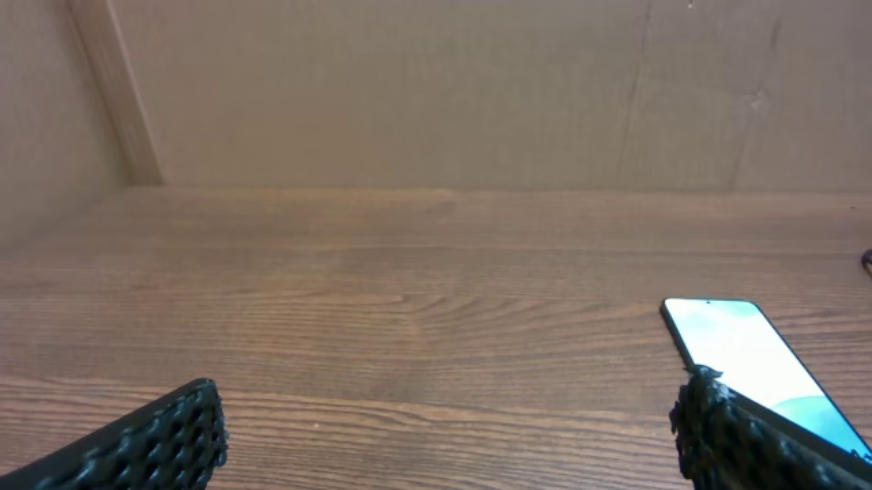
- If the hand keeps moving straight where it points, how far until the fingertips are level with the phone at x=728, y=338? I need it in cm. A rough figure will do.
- Around 19 cm
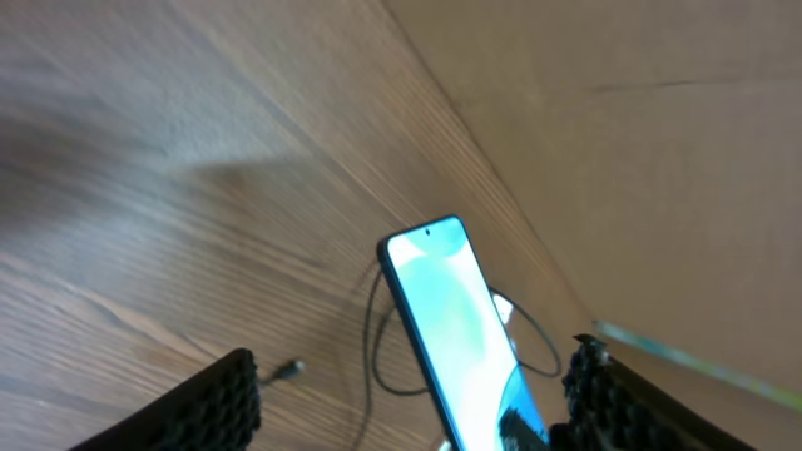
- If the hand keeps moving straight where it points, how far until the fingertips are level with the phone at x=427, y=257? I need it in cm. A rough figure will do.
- Around 13 cm
